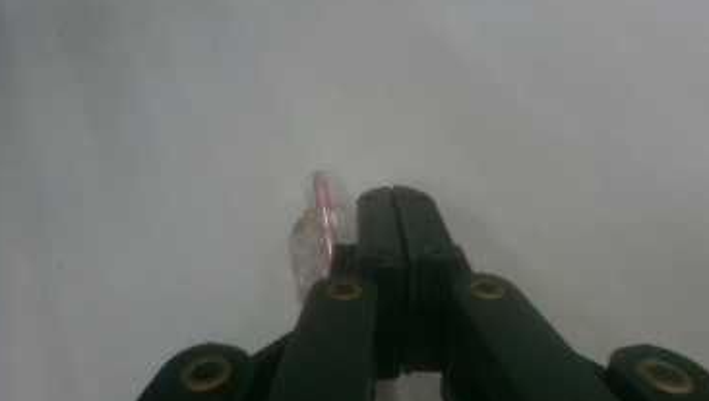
[request] Report the depth value at the pink core at (322, 196).
[reply] About 121 mm.
[request] the point at (363, 101) further from lens than the point at (465, 308)
[reply] Yes.
[request] Work out how far the point at (475, 295) is from the camera's viewpoint.
[reply] About 68 mm.
[request] Find the depth of the point at (93, 20).
[reply] About 161 mm.
[request] Give me the range from the camera to the point at (173, 256).
[reply] About 119 mm.
